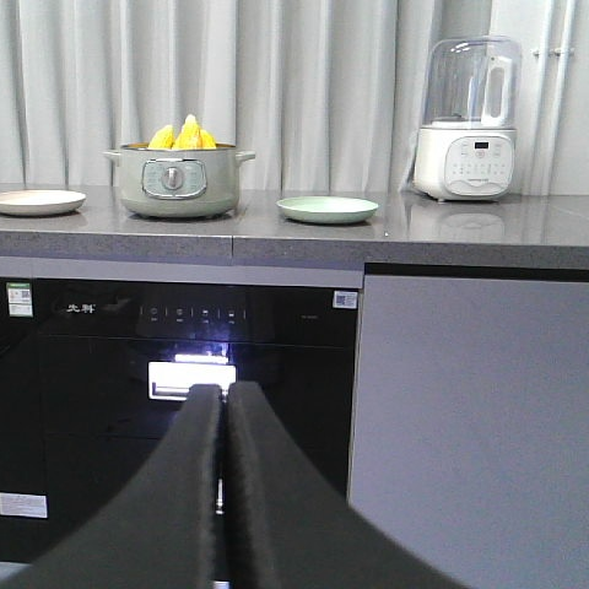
The true length of the white blender near (464, 123), not its pixel size, is 0.36 metres.
Measured from the camera, the closer of the pale green pot near (174, 180) and the white blender near (464, 123) is the pale green pot.
To fit around the white blender near (464, 123), the fingers should spread 0.21 metres.
A straight line from the white blender near (464, 123) to the pale green pot near (174, 180) would be 0.71 metres long.
